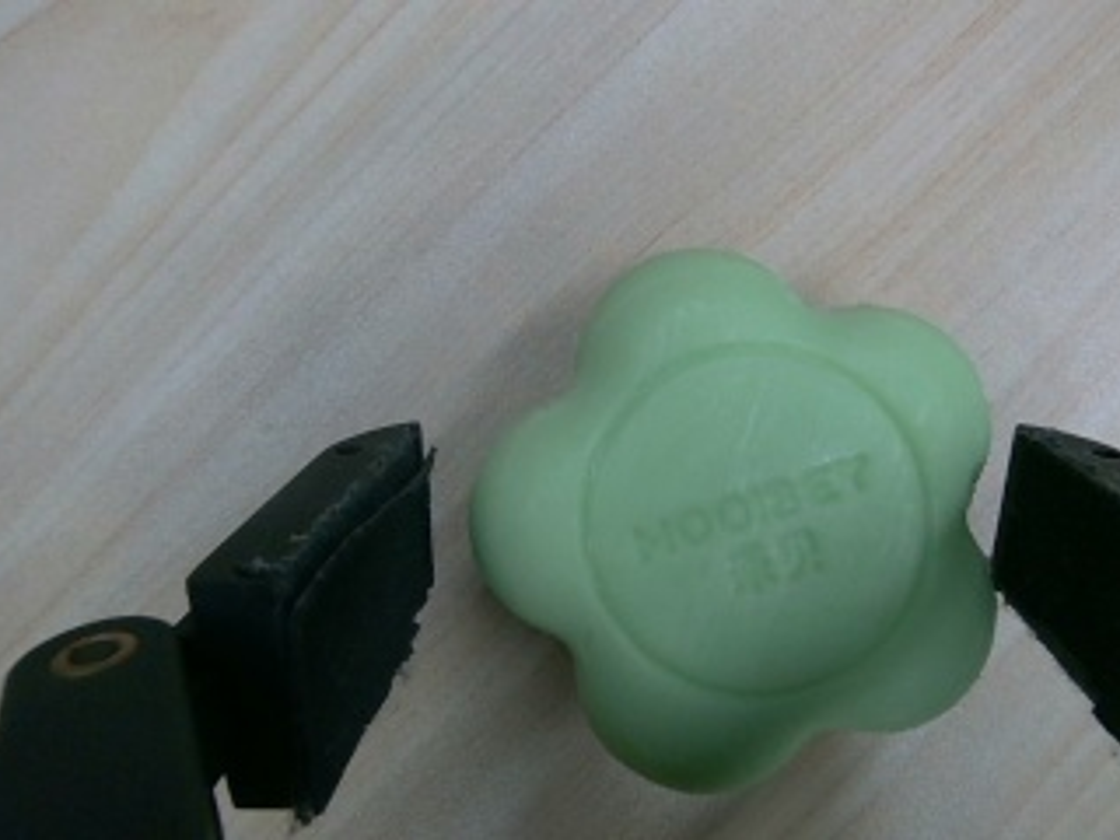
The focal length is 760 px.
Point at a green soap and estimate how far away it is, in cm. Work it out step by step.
Location: (722, 533)
Opposite edges: (726, 252), (737, 781)
Apparent size = sqrt((737 - 726)^2 + (781 - 252)^2) = 529 px
True size: about 6.1 cm
Depth = focal length * true size / apparent size = 760 * 6.1 / 529 = 8.8 cm
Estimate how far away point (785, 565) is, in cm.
8.3
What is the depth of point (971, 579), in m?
0.087
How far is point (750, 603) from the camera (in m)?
0.083
